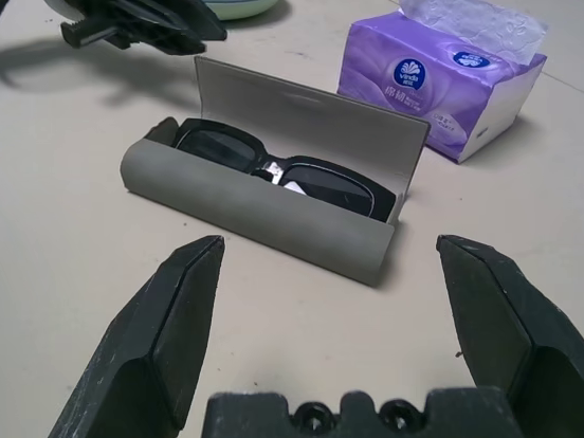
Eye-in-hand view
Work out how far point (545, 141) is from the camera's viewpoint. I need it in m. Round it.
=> 0.34 m
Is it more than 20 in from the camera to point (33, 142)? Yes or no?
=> no
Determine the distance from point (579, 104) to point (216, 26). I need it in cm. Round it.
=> 35 cm
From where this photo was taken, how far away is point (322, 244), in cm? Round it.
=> 21 cm
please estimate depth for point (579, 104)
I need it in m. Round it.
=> 0.41 m
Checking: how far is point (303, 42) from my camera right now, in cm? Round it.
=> 44 cm
